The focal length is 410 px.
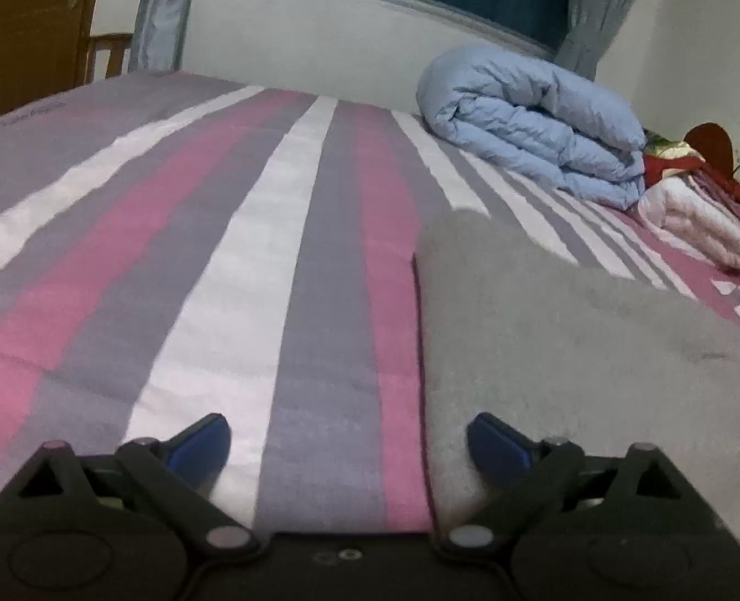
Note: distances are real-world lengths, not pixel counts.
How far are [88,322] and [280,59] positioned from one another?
1.552m

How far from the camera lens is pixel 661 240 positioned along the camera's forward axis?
0.782 m

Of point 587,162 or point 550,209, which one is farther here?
point 587,162

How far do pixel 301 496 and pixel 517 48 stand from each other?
1893 mm

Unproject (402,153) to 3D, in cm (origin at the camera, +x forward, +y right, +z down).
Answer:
(58.7, 4.9, -22.1)

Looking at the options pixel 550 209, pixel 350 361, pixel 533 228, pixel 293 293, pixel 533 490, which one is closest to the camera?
pixel 533 490

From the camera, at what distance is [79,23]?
1.060m

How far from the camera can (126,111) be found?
1.663 feet

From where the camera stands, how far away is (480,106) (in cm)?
72.9

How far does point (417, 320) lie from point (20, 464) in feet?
0.680

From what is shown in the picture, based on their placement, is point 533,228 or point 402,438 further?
point 533,228

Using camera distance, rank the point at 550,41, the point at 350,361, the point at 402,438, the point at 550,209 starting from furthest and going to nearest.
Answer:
the point at 550,41 → the point at 550,209 → the point at 350,361 → the point at 402,438

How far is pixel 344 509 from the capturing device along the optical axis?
0.410ft

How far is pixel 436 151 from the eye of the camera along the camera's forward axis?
0.668 metres

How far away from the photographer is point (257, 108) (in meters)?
0.679

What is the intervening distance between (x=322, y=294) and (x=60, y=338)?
0.143 metres

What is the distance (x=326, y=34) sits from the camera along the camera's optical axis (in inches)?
52.90

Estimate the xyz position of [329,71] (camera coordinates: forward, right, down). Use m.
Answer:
(1.422, -0.149, -0.903)

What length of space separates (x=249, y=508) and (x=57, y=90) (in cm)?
193.9

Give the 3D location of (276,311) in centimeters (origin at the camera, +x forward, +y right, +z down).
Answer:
(20.8, -4.8, 0.5)

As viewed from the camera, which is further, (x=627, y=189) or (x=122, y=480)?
(x=627, y=189)

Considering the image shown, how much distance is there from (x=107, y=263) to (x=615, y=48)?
83.26 inches

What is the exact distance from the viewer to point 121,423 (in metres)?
0.126
